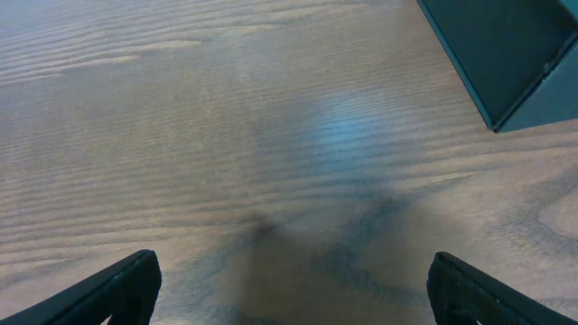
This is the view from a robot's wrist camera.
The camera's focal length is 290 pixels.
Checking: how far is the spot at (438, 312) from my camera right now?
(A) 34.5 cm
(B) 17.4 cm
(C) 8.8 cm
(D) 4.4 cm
(C)
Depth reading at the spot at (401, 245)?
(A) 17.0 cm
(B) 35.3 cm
(A)
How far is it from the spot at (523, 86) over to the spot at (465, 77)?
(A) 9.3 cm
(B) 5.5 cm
(B)
